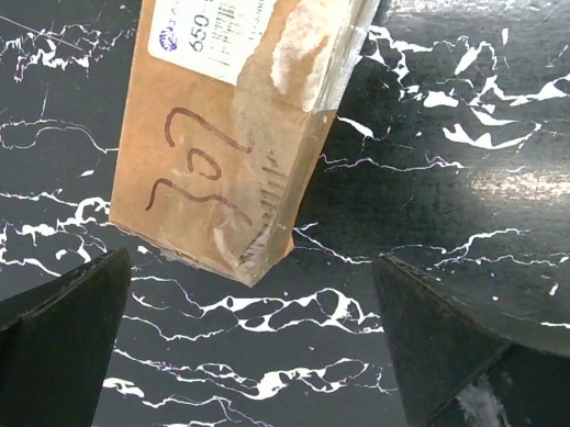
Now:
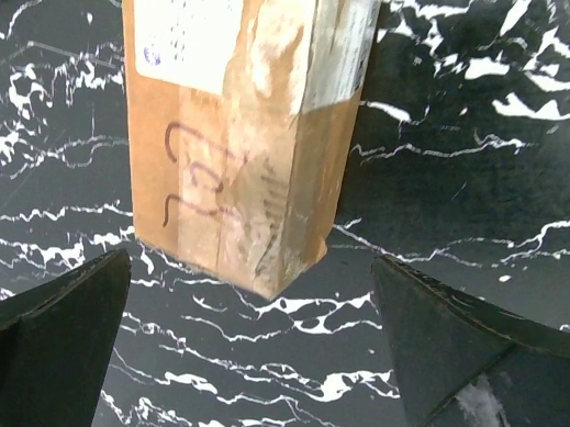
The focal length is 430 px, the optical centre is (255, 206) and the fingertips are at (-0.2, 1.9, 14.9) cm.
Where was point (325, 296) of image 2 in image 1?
[273, 295]
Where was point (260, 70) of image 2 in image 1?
[280, 69]
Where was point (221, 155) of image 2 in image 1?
[224, 143]
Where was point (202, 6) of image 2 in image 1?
[232, 1]
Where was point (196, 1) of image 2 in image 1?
out of view
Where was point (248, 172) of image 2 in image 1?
[250, 162]
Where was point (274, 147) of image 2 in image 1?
[281, 140]
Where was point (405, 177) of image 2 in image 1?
[362, 186]
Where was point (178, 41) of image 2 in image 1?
[200, 30]
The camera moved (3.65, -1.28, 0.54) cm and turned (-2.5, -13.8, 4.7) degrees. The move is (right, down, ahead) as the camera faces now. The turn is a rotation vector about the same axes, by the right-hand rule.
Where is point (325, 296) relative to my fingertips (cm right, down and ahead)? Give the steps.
Match in image 1: (273, 295)
Lens distortion: small
Corrected for the turn = (273, 295) rotated by (2.5, 13.8, -4.7) degrees = (386, 273)
Shift in x = 386 - 325 = 61 px
Pixels from centre = 386 - 255 = 131 px
Depth = (focal length * move right - pixels from centre * move ahead) / shift = (430 * 3.65 - 131 * 0.54) / 61 = (1569.5 - 70.74) / 61 = 1498.76 / 61 = 24.6 cm
Right of the camera = (x - centre x) * depth / focal length = (325 - 255) * 24.6 / 430 = 4.0 cm
Down from the camera = (y - centre y) * depth / focal length = (296 - 206) * 24.6 / 430 = 5.1 cm
From the fingertips = (right, down, depth) - fingertips = (4.0, 5.1, 24.6) - (-0.2, 1.9, 14.9) = (4.2, 3.2, 9.7) cm
Between the fingers? no
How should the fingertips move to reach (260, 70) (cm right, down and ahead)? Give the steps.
Match in image 1: (280, 69)
Lens distortion: small
Corrected for the turn = (280, 69) rotated by (2.5, 13.8, -4.7) degrees = (376, 36)
Shift in x = 376 - 260 = 116 px
Pixels from centre = 376 - 255 = 121 px
Depth = (focal length * move right - pixels from centre * move ahead) / shift = (430 * 3.65 - 121 * 0.54) / 116 = (1569.5 - 65.34) / 116 = 1504.16 / 116 = 13.0 cm
Right of the camera = (x - centre x) * depth / focal length = (260 - 255) * 13.0 / 430 = 0.2 cm
Down from the camera = (y - centre y) * depth / focal length = (70 - 206) * 13.0 / 430 = -4.1 cm
From the fingertips = (right, down, depth) - fingertips = (0.2, -4.1, 13.0) - (-0.2, 1.9, 14.9) = (0.4, -6.0, -1.9) cm
Between the fingers? no
